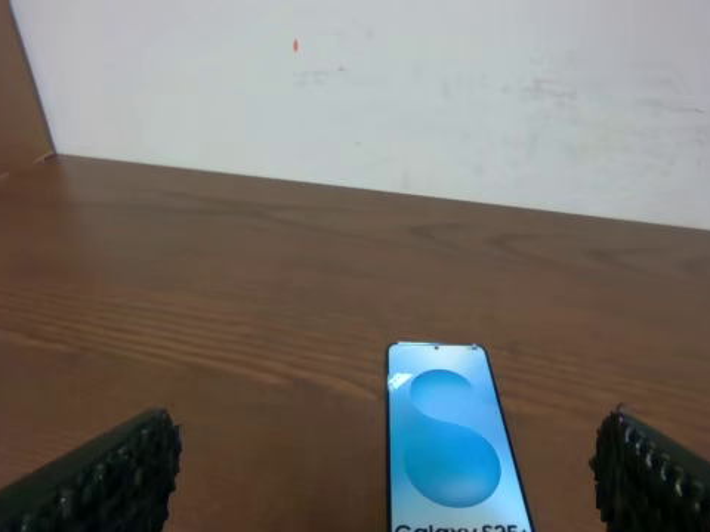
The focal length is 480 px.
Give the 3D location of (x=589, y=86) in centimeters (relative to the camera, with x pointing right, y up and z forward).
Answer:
(26.1, 20.0, 51.4)

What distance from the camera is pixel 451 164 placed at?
0.591 metres

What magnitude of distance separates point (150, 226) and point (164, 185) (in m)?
0.112

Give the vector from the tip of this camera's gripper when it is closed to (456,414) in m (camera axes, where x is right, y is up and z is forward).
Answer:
(0.059, -0.062, 0.210)

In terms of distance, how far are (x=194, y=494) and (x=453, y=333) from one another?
0.217 m

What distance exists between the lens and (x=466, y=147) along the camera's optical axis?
0.576 meters

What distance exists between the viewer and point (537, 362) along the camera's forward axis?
0.357 metres

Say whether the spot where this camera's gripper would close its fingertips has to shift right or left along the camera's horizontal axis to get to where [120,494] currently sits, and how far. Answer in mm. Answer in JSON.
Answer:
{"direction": "left", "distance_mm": 44}

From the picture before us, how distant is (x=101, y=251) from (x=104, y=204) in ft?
0.371

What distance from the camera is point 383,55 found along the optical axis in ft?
1.784

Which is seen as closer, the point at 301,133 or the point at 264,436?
the point at 264,436

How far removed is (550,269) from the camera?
18.58 inches

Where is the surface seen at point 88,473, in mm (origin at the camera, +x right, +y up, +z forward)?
(-39, -30, 72)

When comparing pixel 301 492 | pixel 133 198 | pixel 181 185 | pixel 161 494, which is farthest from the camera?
pixel 181 185

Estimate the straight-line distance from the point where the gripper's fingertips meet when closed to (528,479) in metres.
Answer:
0.224

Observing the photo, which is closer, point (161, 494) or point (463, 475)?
point (161, 494)

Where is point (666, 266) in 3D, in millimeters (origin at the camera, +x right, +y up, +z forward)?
(331, -1, 484)

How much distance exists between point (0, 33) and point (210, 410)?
0.566 m

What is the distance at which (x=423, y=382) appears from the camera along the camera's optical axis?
1.079ft

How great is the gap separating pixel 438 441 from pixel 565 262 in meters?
0.281

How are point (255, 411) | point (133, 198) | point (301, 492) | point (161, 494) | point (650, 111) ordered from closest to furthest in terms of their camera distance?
point (161, 494) < point (301, 492) < point (255, 411) < point (650, 111) < point (133, 198)

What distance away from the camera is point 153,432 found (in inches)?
3.53

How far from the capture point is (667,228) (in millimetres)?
561

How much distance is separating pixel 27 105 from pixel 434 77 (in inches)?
20.51

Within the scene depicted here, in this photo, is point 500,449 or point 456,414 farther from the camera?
point 456,414

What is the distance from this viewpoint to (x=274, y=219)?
548 millimetres

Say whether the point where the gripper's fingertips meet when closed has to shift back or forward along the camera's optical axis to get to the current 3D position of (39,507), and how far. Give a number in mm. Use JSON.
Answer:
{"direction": "back", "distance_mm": 32}
